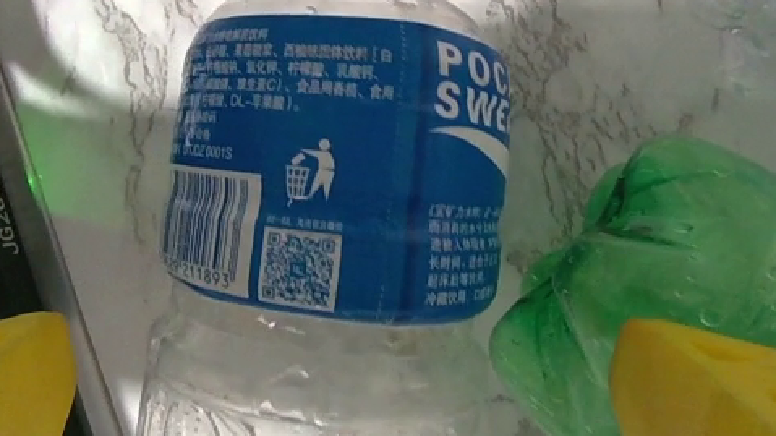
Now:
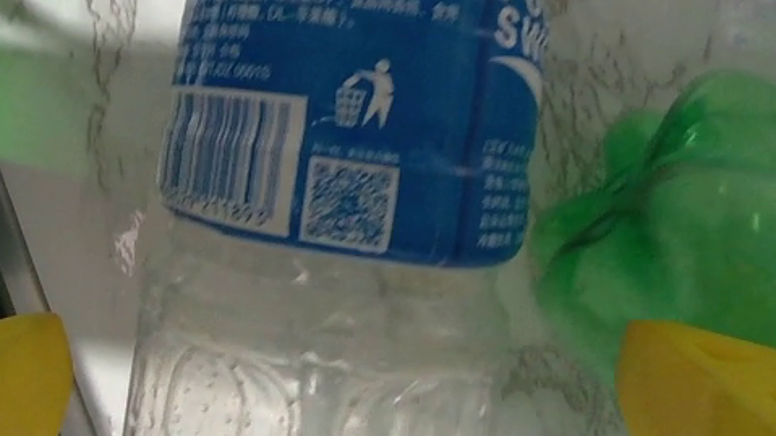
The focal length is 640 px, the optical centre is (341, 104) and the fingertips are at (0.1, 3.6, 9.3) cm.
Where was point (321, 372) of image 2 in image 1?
[279, 421]
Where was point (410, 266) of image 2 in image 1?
[358, 324]
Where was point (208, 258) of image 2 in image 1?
[189, 315]
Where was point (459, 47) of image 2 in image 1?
[396, 123]
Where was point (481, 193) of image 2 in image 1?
[428, 255]
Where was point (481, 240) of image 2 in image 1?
[429, 299]
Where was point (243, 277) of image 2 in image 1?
[214, 333]
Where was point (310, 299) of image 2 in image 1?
[268, 353]
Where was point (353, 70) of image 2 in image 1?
[299, 149]
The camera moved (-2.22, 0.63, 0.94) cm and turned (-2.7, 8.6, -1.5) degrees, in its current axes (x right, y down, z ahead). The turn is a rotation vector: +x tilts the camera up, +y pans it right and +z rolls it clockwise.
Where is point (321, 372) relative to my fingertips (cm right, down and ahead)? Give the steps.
In image 1: (279, 421)
Lens distortion: small
Corrected for the turn = (279, 421) rotated by (2.7, -8.6, 1.5) degrees = (174, 389)
Shift in x = 174 - 321 = -147 px
Pixels from centre = 174 - 341 = -167 px
Depth = (focal length · move right - pixels from centre · move ahead) / shift = (640 · (-2.22) - (-167) · 0.94) / (-147) = (-1420.8 - (-156.98)) / (-147) = -1263.82 / (-147) = 8.6 cm
Right of the camera = (x - centre x) · depth / focal length = (321 - 341) · 8.6 / 640 = -0.3 cm
Down from the camera = (y - centre y) · depth / focal length = (372 - 104) · 8.6 / 640 = 3.6 cm
From the fingertips = (right, down, depth) - fingertips = (-0.3, 3.6, 8.6) - (0.1, 3.6, 9.3) = (-0.4, 0.0, -0.7) cm
If I closed now, would that point be between the fingertips? yes
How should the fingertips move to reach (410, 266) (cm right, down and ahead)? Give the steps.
In image 1: (358, 324)
Lens distortion: small
Corrected for the turn = (358, 324) rotated by (2.7, -8.6, 1.5) degrees = (257, 291)
Shift in x = 257 - 410 = -153 px
Pixels from centre = 257 - 341 = -84 px
Depth = (focal length · move right - pixels from centre · move ahead) / shift = (640 · (-2.22) - (-84) · 0.94) / (-153) = (-1420.8 - (-78.96)) / (-153) = -1341.84 / (-153) = 8.8 cm
Right of the camera = (x - centre x) · depth / focal length = (410 - 341) · 8.8 / 640 = 0.9 cm
Down from the camera = (y - centre y) · depth / focal length = (266 - 104) · 8.8 / 640 = 2.2 cm
From the fingertips = (right, down, depth) - fingertips = (0.9, 2.2, 8.8) - (0.1, 3.6, 9.3) = (0.8, -1.4, -0.5) cm
If I closed now, would that point be between the fingertips? maybe
